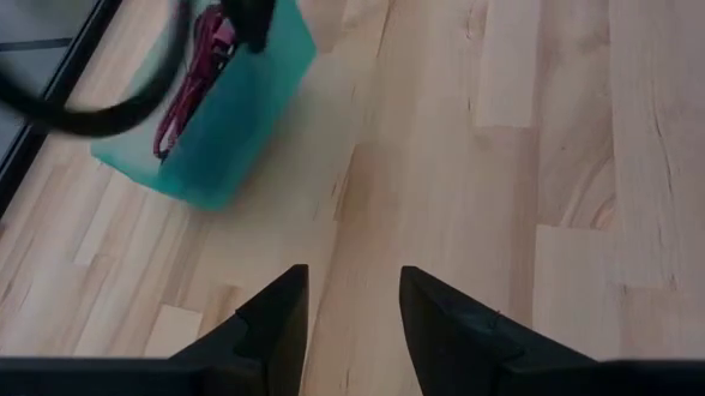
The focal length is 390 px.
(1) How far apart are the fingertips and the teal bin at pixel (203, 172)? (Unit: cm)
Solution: 22.4 centimetres.
